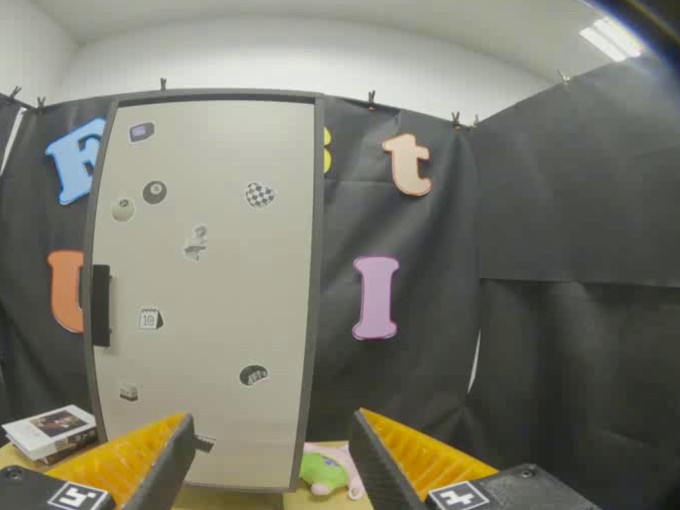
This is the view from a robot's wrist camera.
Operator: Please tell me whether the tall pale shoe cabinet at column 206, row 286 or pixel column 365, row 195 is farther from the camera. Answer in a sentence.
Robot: Between the tall pale shoe cabinet at column 206, row 286 and pixel column 365, row 195, the more distant from the lens is pixel column 365, row 195.
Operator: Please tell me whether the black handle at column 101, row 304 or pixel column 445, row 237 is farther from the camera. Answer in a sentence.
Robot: Between the black handle at column 101, row 304 and pixel column 445, row 237, the more distant from the lens is pixel column 445, row 237.
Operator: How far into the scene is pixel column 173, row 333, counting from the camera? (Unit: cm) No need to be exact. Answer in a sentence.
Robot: The distance between the lens and pixel column 173, row 333 is 46 cm.
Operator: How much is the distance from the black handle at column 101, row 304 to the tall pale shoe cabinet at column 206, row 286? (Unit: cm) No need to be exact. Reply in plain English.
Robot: Straight-line distance, the black handle at column 101, row 304 to the tall pale shoe cabinet at column 206, row 286: 19 cm.
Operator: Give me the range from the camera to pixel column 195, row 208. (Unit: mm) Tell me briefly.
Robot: Pixel column 195, row 208 is at a depth of 485 mm.
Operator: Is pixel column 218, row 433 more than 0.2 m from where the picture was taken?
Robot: Yes.
